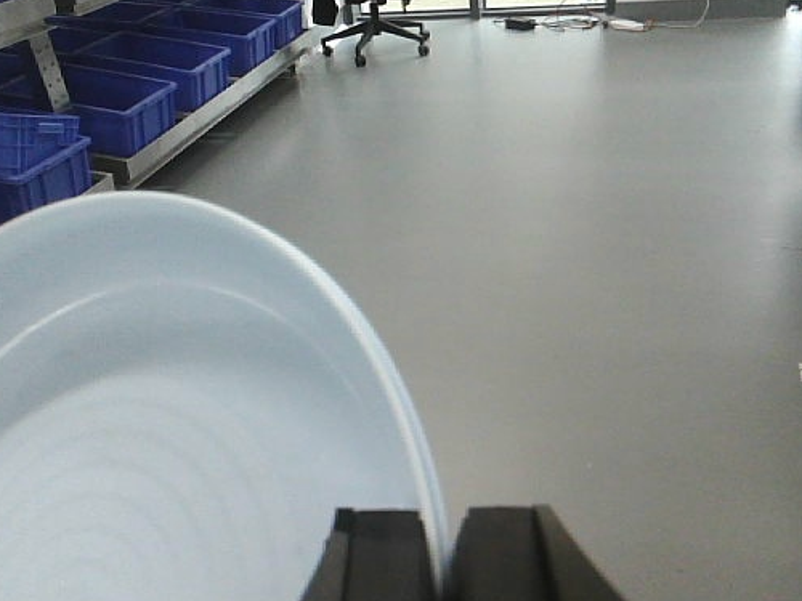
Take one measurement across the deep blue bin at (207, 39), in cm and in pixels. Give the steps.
Physical size ≈ 51.2 cm
Opposite edges: (150, 33), (273, 48)
Size in pixels = √((273 - 150)² + (48 - 33)²) = 124 px
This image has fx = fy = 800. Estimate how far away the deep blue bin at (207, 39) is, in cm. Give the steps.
Depth = focal length · physical size / size in pixels = 800 · 51.2 / 124 = 330.3 cm
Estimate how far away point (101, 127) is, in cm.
254.2
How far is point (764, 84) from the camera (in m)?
3.279
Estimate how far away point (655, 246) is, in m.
2.242
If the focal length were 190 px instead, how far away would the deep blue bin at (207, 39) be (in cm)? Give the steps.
Depth = focal length · physical size / size in pixels = 190 · 51.2 / 124 = 78.5 cm
